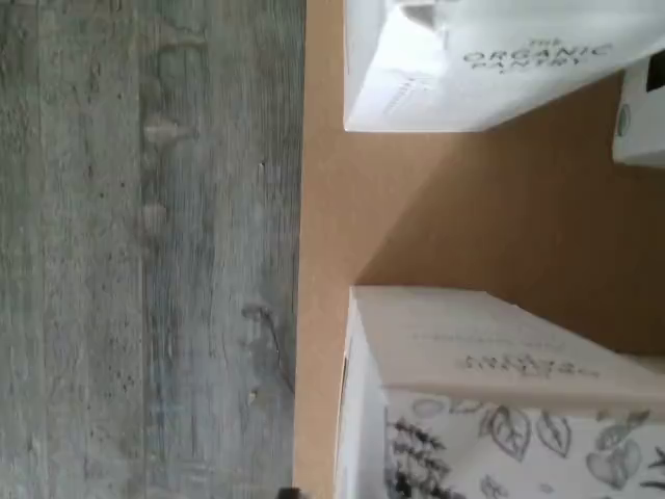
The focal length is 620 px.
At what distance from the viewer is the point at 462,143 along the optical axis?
0.294m

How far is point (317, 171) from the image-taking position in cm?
29.4

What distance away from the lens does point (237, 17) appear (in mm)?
354

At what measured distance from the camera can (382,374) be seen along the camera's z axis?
126 mm

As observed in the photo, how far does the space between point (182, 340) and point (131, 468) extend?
3.24 inches

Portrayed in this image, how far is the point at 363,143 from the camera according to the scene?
293 mm

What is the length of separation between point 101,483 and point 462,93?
1.057 ft

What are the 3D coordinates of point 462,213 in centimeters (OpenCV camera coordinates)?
(5.8, -2.2, 29.6)

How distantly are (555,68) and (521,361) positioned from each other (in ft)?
0.214

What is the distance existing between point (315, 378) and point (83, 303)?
15.3 centimetres

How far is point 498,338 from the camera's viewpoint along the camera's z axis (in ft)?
0.565

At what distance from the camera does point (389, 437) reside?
4.58 inches

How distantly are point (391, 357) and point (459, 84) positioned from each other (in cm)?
6.8

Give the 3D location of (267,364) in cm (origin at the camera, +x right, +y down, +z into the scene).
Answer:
(-4.4, 6.2, 37.3)

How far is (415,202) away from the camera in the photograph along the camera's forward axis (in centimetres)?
29.6

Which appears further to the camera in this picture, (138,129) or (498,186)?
(138,129)

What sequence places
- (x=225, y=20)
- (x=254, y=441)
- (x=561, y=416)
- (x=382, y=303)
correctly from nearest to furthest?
(x=561, y=416) → (x=382, y=303) → (x=225, y=20) → (x=254, y=441)

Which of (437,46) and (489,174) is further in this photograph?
(489,174)

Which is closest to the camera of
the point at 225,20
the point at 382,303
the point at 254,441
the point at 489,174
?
the point at 382,303

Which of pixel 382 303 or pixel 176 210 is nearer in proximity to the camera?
pixel 382 303

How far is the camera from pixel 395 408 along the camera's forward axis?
0.116m

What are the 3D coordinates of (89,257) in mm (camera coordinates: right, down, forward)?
(-144, -2, 361)

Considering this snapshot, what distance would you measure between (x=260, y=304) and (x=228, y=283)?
0.022 meters
